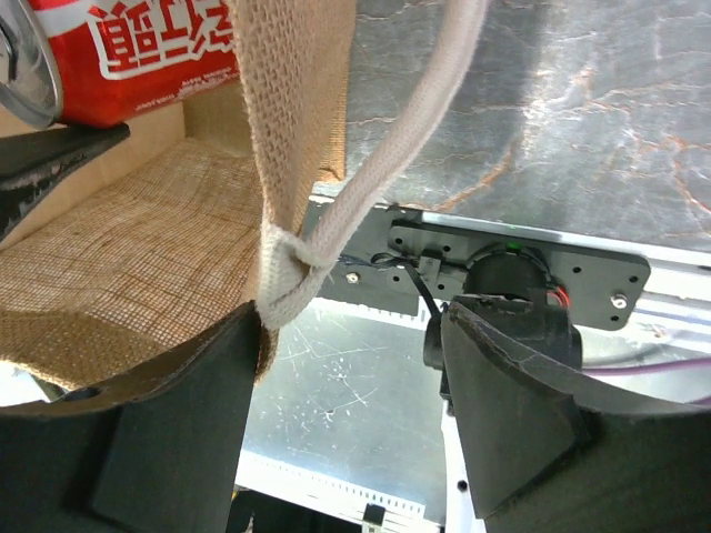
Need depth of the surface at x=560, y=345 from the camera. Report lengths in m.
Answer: About 0.23 meters
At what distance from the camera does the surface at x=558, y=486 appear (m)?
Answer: About 0.07 meters
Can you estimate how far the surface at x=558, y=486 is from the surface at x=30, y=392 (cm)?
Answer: About 66 centimeters
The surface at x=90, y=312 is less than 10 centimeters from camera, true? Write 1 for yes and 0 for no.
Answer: 0
